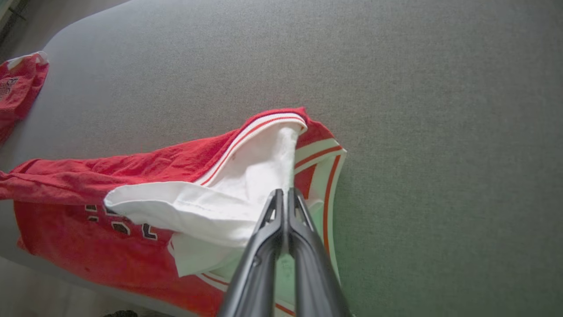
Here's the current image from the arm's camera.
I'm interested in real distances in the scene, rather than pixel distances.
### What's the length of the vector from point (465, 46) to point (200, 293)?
Estimated: 32.7 centimetres.

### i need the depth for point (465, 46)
I'd say 19.3 centimetres.

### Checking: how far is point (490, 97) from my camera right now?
Close to 17.3 centimetres.

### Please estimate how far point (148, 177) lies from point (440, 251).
I get 25.1 centimetres.

